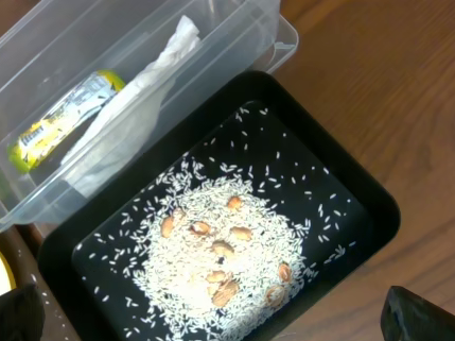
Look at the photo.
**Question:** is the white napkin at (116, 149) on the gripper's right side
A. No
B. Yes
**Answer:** A

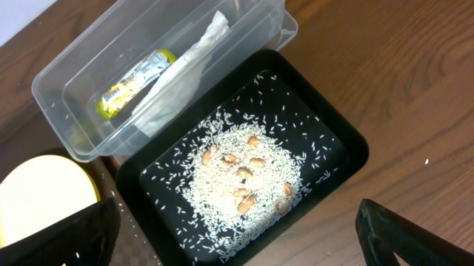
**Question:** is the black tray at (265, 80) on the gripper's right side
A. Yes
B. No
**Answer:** A

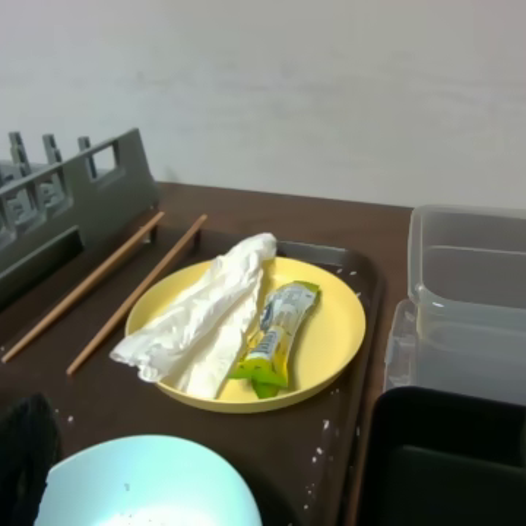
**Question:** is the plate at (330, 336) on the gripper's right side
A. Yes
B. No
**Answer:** A

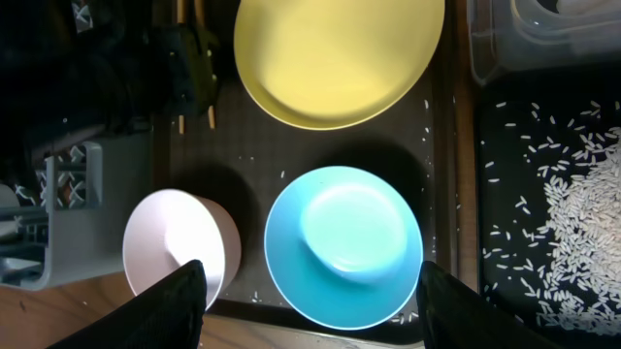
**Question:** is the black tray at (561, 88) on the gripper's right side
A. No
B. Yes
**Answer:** B

